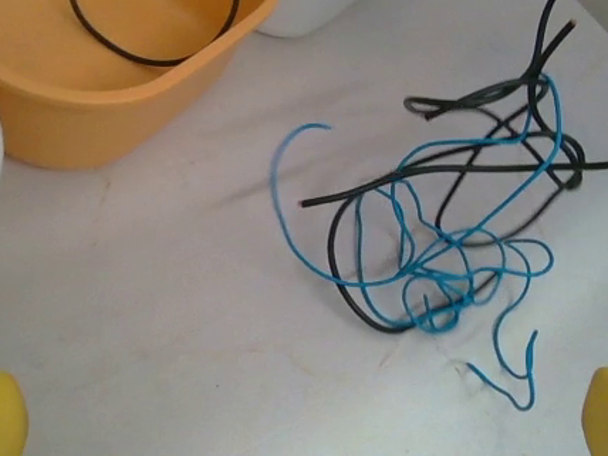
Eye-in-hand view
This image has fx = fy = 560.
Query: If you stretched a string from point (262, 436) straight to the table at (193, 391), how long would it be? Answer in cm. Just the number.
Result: 3.2
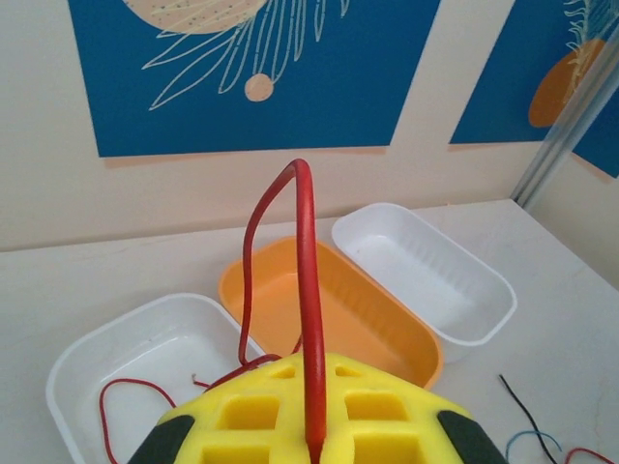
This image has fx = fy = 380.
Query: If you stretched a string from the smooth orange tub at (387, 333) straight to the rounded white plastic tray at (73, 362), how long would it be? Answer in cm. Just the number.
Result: 33.1
